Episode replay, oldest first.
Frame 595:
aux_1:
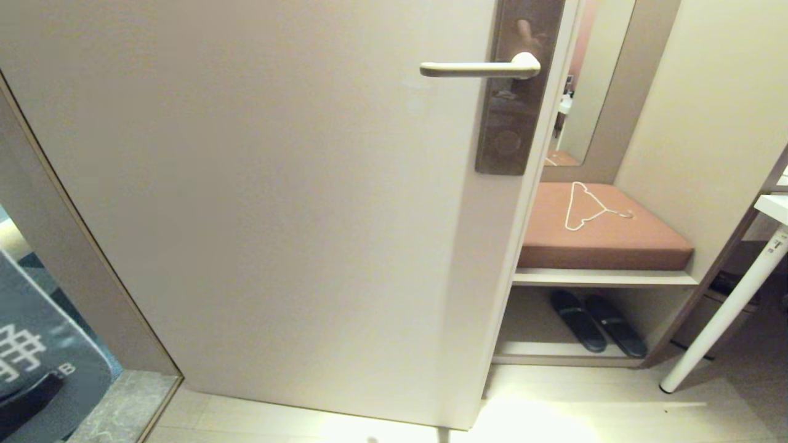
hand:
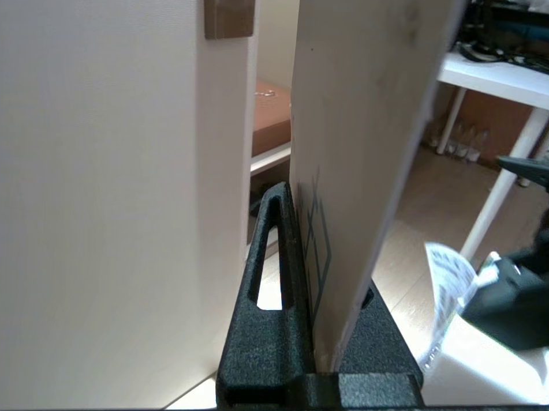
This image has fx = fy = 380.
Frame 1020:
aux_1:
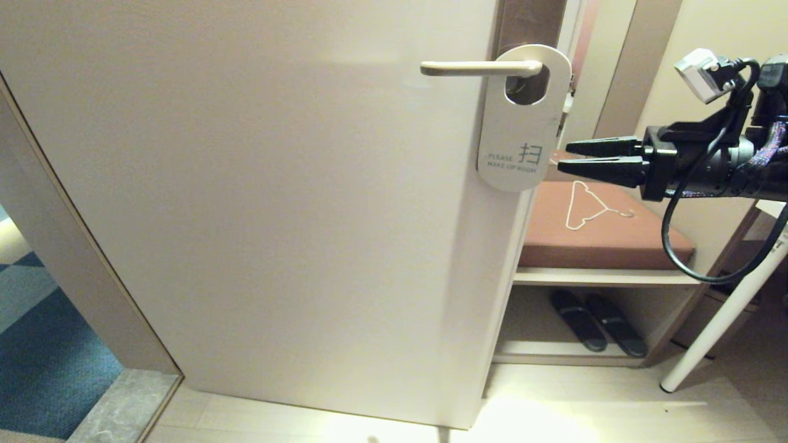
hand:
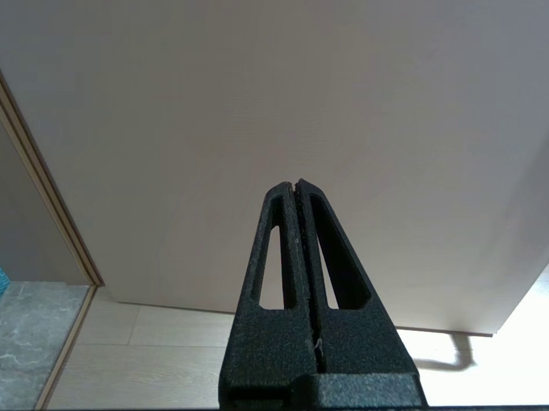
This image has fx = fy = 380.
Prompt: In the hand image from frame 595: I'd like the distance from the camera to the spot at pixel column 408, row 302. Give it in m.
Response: Maybe 1.28 m.

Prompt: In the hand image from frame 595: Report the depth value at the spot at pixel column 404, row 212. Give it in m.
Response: 1.69 m, roughly.

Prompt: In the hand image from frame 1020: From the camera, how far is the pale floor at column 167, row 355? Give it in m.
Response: 0.83 m from the camera.

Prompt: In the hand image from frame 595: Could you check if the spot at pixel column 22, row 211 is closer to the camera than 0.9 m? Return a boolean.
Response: True

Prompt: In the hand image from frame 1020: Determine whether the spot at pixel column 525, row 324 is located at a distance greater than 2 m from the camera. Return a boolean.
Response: False

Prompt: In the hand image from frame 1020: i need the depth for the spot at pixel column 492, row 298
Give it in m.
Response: Looks like 0.80 m.

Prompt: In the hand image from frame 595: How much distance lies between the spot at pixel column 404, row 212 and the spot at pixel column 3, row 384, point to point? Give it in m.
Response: About 1.53 m.

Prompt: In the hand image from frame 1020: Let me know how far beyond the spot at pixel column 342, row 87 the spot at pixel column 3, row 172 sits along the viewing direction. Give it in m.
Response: 0.18 m.

